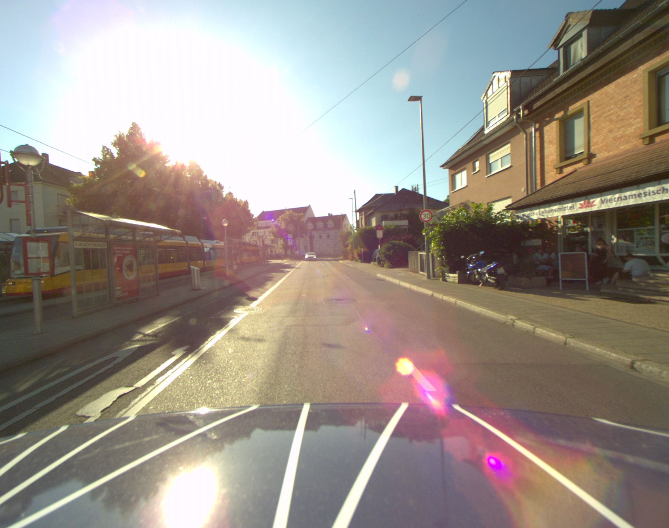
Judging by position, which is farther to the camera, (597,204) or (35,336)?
(597,204)

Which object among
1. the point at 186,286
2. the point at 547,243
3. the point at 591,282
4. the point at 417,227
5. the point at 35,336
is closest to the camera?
the point at 35,336

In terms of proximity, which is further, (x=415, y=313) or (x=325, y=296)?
(x=325, y=296)

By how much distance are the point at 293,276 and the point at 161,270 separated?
9.13 m

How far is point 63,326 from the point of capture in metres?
6.42

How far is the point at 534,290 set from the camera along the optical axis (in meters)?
10.3

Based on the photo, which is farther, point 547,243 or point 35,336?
point 547,243

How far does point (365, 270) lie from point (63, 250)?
65.8 ft

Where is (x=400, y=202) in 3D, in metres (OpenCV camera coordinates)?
(9.99, -9.72, 46.92)

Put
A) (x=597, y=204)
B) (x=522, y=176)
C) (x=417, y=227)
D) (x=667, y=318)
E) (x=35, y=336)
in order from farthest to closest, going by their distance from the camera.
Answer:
(x=417, y=227) > (x=522, y=176) > (x=597, y=204) > (x=667, y=318) > (x=35, y=336)

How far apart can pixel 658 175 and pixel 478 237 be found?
588 centimetres

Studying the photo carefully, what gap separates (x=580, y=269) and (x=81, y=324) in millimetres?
14234

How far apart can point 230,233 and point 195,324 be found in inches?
2020

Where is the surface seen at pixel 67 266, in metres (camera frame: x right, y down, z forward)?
(-6.61, 0.06, 6.54)

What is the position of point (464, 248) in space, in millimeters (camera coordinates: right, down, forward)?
(5639, -705, 13404)

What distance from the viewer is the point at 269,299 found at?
10506 millimetres

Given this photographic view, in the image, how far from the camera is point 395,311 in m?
8.22

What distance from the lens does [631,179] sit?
8.62 metres

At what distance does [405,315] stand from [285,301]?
13.8ft

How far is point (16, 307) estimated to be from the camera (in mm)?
10219

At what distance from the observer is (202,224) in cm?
3606

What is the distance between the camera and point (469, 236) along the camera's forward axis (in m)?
13.4

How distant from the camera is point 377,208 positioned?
45110 mm
